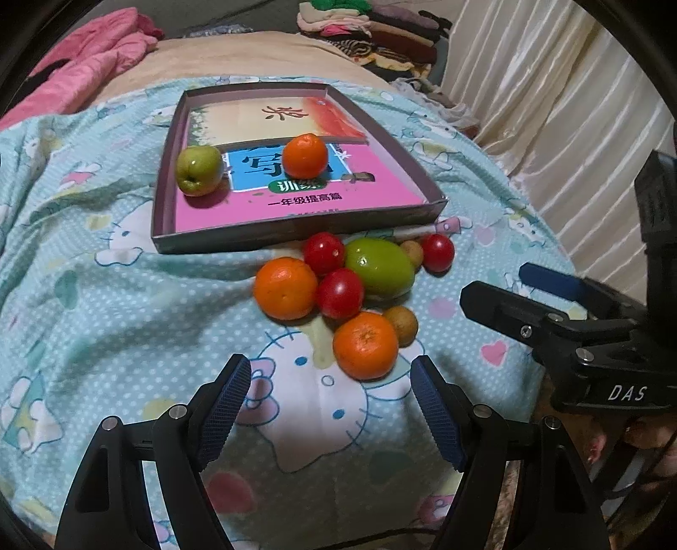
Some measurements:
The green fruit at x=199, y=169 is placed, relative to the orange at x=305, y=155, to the left in this shot.
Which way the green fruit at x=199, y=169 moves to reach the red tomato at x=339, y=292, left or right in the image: right.
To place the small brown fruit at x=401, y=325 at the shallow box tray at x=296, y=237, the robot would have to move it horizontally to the left in the image.
